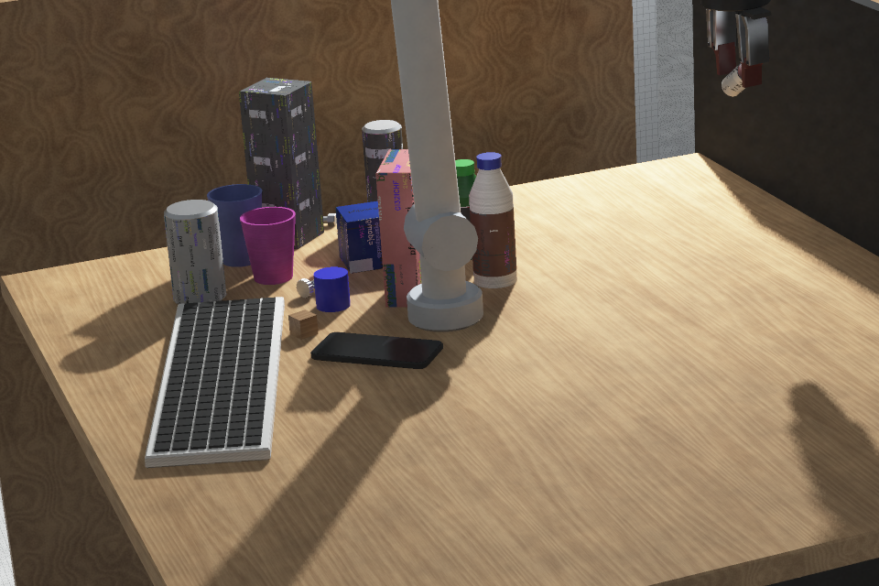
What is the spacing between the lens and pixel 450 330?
2517 mm

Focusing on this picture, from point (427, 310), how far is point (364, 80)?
0.73m

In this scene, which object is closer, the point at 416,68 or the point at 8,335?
the point at 416,68

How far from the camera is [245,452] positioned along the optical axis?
221.9 cm

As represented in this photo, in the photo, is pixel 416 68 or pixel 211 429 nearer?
pixel 211 429

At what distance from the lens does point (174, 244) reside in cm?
261.2

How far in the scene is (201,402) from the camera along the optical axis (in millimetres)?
2331

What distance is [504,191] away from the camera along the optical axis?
260.8 centimetres

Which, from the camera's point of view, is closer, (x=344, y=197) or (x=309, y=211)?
(x=309, y=211)

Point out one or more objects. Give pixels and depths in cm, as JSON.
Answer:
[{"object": "cup", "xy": [231, 222], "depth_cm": 273.8}]

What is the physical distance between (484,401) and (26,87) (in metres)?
0.99

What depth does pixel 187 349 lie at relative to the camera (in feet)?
8.12

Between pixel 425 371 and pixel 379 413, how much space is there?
118mm

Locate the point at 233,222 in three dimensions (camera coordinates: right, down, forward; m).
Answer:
(-0.263, -0.090, 2.738)

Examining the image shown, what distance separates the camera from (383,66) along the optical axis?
3159 mm

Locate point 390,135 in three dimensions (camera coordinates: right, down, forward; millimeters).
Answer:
(-65, -209, 2838)

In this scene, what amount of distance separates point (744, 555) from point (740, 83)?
76.3 centimetres

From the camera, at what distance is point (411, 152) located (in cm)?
246.7
